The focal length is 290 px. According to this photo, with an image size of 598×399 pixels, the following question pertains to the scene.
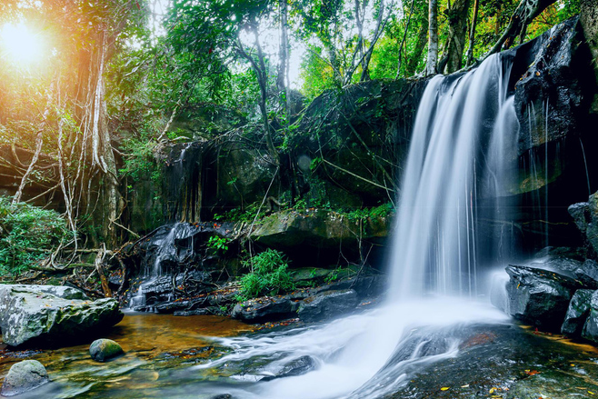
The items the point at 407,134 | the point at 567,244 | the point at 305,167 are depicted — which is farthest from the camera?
the point at 305,167

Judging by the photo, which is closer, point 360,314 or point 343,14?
point 360,314

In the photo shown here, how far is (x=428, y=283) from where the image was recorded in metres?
6.98

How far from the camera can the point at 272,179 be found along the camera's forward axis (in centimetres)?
954

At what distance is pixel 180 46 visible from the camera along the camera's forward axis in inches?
244

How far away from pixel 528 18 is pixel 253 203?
28.6 ft

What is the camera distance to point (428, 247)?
7062mm

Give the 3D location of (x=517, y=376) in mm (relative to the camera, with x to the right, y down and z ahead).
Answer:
(1973, 1600, 2486)

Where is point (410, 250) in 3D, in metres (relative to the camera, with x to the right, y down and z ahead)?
(2.78, 1.27, 7.11)

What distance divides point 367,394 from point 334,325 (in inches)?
111

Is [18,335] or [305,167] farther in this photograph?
[305,167]

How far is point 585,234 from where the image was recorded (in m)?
4.58

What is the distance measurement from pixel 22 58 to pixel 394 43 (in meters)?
14.0

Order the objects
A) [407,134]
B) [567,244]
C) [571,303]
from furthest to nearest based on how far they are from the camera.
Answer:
[407,134]
[567,244]
[571,303]

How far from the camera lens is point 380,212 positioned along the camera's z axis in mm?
7455

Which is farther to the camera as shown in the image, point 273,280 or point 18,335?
point 273,280

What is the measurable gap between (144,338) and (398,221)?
595cm

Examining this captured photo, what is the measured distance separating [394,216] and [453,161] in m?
1.87

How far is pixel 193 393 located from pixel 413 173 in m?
6.39

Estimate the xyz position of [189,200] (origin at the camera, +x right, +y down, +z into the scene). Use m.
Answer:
(-3.65, 0.05, 10.15)

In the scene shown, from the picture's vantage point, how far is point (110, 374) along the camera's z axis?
3.86 m

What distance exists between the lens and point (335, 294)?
655 centimetres

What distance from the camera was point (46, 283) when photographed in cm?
793
